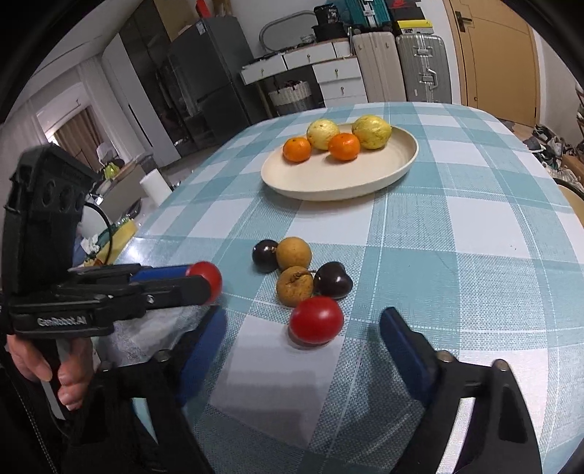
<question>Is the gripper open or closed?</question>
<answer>The gripper is open.</answer>
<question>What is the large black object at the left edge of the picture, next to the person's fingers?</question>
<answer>It looks like a black camera with a lens.</answer>
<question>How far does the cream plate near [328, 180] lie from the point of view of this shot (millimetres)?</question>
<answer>247</answer>
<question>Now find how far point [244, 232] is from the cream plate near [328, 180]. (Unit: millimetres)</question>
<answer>111</answer>
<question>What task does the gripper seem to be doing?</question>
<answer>It seems to be reaching for one of the small round items on the table to pick it up.</answer>
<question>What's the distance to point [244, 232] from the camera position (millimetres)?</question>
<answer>232</answer>
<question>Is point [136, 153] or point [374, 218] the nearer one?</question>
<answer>point [374, 218]</answer>
